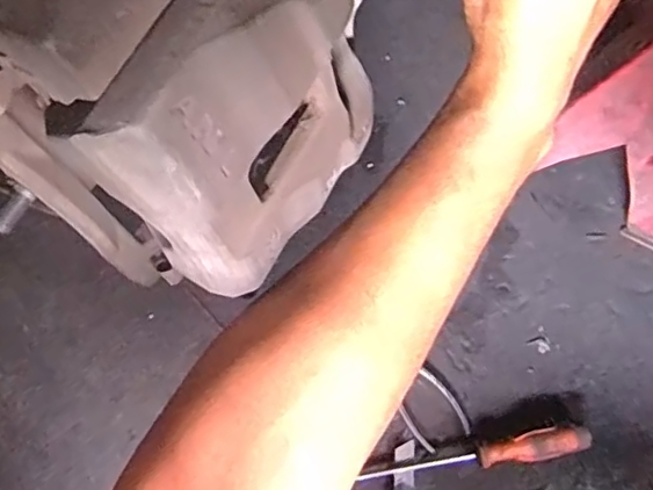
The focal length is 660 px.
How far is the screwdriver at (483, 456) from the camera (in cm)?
61.7
